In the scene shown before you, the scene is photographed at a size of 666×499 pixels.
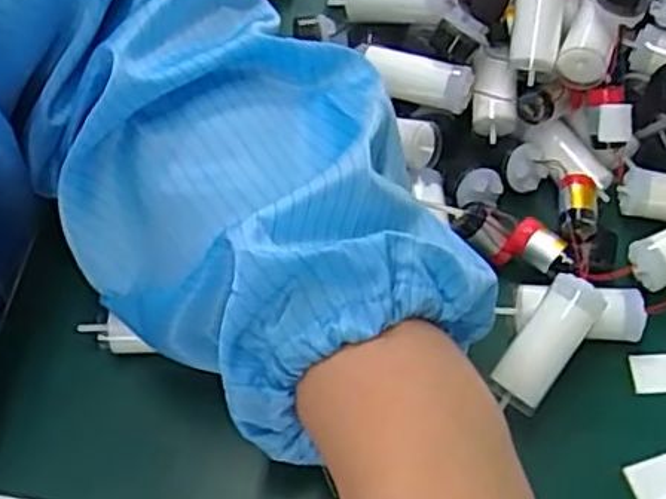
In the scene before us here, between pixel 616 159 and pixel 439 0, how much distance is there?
0.348ft

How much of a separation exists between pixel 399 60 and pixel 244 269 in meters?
0.166

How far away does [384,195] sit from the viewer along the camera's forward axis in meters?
0.274

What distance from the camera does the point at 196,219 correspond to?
0.274 metres

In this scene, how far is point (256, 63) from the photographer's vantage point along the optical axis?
290 millimetres

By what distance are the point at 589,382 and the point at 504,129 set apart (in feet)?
0.371

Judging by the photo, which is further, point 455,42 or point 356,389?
point 455,42

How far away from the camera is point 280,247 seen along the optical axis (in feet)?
0.779

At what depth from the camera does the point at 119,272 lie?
305mm

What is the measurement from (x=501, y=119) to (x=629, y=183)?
0.200 feet

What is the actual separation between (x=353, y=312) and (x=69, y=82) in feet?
0.415

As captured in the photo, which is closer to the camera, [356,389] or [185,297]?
[356,389]

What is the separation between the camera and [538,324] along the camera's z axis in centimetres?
30.2

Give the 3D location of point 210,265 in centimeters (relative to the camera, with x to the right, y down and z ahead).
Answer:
(-3.6, 0.5, 25.0)

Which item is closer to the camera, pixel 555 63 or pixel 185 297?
pixel 185 297

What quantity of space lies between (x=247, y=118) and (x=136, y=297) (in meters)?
0.075

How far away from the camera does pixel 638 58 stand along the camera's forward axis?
35.6 cm

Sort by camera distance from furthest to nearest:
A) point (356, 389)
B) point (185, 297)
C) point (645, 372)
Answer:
point (645, 372), point (185, 297), point (356, 389)

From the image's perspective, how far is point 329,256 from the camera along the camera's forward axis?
0.237 meters

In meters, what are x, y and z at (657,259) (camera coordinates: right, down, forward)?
(0.128, 0.004, 0.325)

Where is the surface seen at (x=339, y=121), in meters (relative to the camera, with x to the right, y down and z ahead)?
(0.002, -0.044, 0.285)

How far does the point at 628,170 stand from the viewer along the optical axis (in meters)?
0.357

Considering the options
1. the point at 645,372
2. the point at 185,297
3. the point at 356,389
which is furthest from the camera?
the point at 645,372
